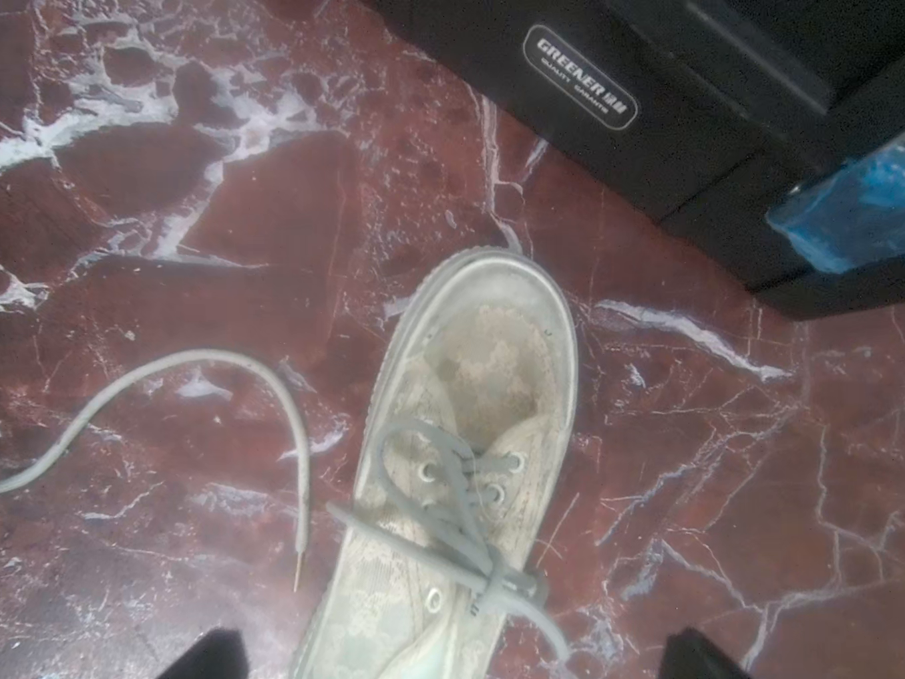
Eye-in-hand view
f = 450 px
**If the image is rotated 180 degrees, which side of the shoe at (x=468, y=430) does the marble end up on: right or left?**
right

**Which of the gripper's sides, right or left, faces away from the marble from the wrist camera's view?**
right

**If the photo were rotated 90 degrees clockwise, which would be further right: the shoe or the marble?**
the marble

